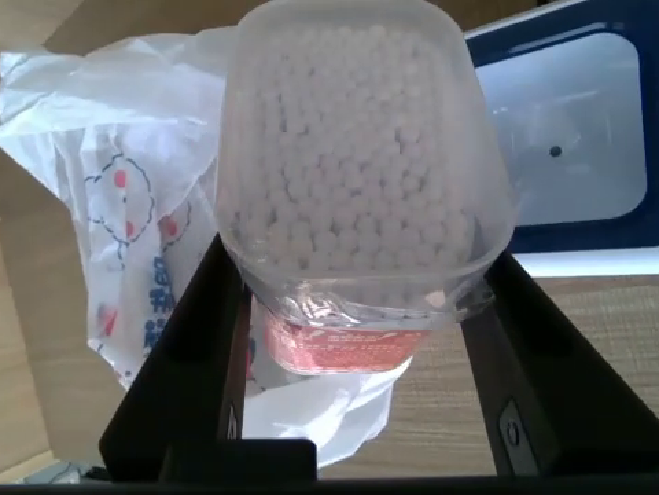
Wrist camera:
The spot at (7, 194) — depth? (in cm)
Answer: It's about 56.2 cm away.
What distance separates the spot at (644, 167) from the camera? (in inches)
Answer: Estimated at 6.3 in.
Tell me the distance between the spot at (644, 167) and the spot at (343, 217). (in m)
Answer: Somewhere around 0.134 m.
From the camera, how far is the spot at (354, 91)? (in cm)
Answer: Looks like 9.7 cm.
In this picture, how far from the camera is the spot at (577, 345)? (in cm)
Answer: Approximately 8.2 cm.
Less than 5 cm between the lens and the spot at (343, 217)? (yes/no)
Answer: no
